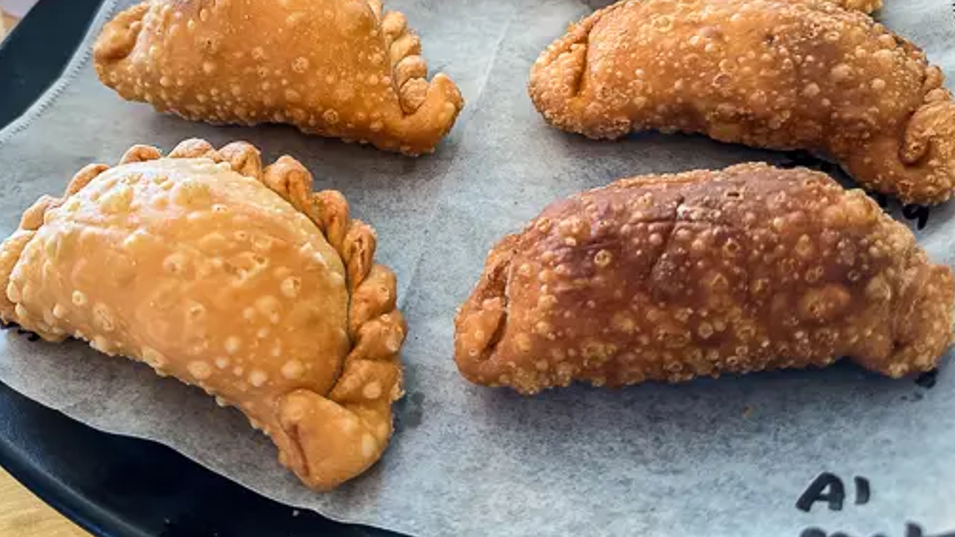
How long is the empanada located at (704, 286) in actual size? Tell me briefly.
From one end to the other, the empanada located at (704, 286) is roughly 14.0 cm.

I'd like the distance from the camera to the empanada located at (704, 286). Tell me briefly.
Measured from the camera, the empanada located at (704, 286) is 43.7 cm away.

